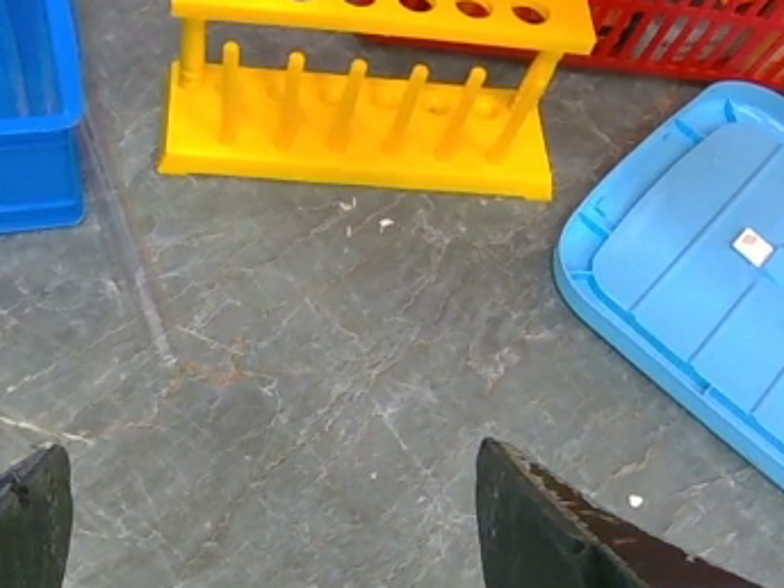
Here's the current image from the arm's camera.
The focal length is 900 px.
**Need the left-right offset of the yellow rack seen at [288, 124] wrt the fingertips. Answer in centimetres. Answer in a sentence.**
The side-to-side move that centers the gripper on the yellow rack seen at [288, 124] is 0.5 cm to the right.

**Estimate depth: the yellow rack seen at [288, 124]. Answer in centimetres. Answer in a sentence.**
The z-distance from the camera to the yellow rack seen at [288, 124] is 50.1 cm.

